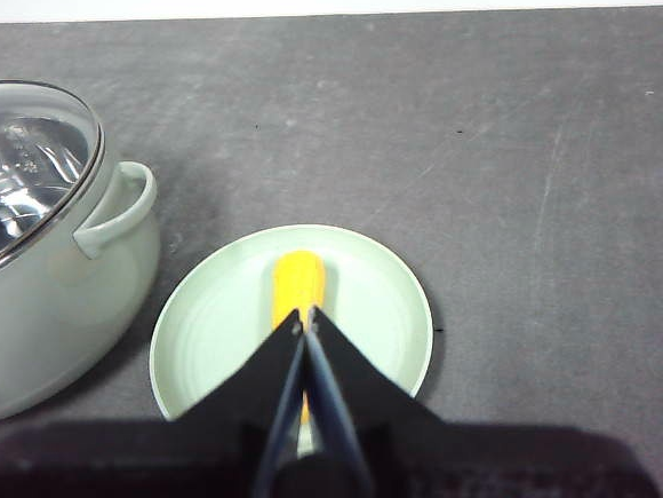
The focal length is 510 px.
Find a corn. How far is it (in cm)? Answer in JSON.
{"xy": [300, 281], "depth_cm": 37.3}
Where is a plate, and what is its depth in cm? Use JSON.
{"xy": [206, 332], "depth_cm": 39.4}
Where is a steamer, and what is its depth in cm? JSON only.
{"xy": [10, 281], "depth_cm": 29.6}
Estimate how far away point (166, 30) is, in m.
0.810
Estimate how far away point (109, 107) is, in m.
0.665
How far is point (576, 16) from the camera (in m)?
0.670
